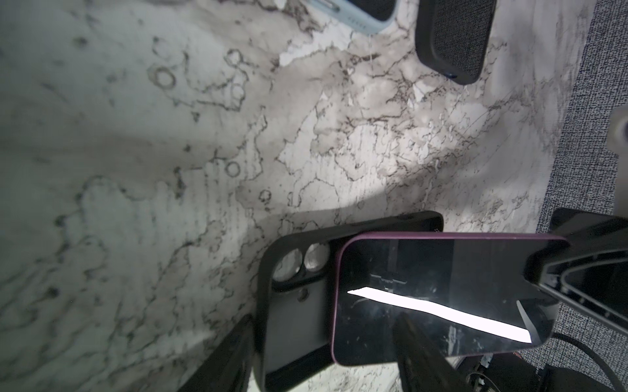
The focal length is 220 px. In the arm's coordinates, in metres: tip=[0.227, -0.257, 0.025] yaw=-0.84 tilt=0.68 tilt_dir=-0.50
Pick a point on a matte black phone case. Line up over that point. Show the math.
Matte black phone case: pixel (452, 33)
Spot straight below the gripper: (301, 307)
Offset right in the image ≈ 0.105 m
Offset up in the image ≈ 0.131 m
Image right, in the arm's axes = (cos(yaw), sin(yaw)) = (cos(-0.84), sin(-0.84)) = (0.667, -0.745)
Image up, in the arm's axes = (-sin(yaw), cos(yaw)) = (0.745, 0.667)
Move = offset right * image right + offset up * image up = 0.105 * (0.667, -0.745) + 0.131 * (0.745, 0.667) = (0.168, 0.009) m
New position = tip + move = (0.227, -0.257) + (0.168, 0.009) = (0.395, -0.248) m
Distance to move = sqrt(0.168^2 + 0.009^2) = 0.168 m
Already lined up (within 0.02 m)? 0.168 >= 0.02, so no
